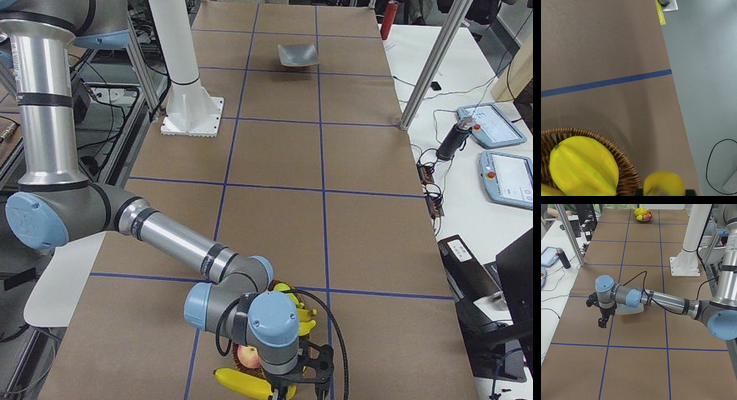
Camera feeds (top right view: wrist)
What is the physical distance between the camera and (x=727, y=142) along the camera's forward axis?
1.279 m

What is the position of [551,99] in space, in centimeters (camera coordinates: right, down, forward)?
(-13.9, 0.2, 30.6)

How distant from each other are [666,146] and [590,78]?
0.579 ft

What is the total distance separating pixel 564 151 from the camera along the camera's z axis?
233 mm

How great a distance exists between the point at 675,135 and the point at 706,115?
102.1cm

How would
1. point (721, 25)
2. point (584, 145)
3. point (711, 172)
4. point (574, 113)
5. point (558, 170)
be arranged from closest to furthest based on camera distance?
point (558, 170)
point (584, 145)
point (574, 113)
point (711, 172)
point (721, 25)

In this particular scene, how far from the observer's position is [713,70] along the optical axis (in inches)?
52.32

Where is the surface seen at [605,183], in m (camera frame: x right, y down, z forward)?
(-0.041, 0.107, 0.238)

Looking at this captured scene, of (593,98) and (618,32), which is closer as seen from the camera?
(593,98)

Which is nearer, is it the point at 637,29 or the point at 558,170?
the point at 558,170

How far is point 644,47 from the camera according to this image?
348mm

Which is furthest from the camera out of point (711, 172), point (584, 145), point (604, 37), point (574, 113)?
point (711, 172)

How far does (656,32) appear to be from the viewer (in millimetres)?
357

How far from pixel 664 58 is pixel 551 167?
0.251 meters

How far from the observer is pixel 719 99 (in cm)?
131.0

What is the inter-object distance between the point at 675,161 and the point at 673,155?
0.011 m

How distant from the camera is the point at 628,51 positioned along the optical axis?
34.1 centimetres

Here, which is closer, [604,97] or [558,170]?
[558,170]

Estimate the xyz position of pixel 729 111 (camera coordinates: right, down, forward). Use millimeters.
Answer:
(645, 101, 1313)

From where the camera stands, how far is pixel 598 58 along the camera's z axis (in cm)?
32.9

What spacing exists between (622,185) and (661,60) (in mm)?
225

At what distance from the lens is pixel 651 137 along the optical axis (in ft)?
1.076

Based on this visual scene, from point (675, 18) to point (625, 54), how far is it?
3.760 ft
